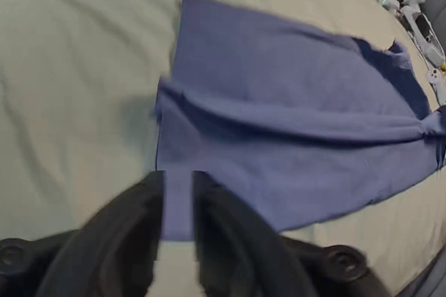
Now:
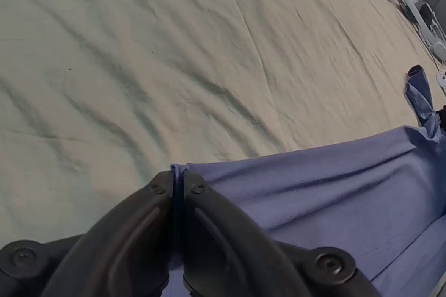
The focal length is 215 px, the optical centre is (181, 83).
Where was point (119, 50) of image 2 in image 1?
[173, 1]
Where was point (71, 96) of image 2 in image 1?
[142, 19]
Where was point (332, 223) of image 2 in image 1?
[313, 117]
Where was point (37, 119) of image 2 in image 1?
[117, 28]
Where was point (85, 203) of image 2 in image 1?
[148, 70]
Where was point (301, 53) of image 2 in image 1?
[293, 22]
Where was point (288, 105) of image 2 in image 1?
[280, 44]
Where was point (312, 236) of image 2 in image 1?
[298, 119]
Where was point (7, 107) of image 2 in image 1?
[93, 21]
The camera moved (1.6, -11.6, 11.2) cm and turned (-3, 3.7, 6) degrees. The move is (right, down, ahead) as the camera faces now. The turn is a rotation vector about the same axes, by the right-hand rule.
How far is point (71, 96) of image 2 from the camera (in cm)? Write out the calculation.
Match in image 1: (142, 19)
Lens distortion: too large to triangulate
Depth by eye ~ 18.6 cm
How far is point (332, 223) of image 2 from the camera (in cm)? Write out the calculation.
Match in image 1: (313, 117)
Lens distortion: too large to triangulate
Depth by eye ~ 13.8 cm
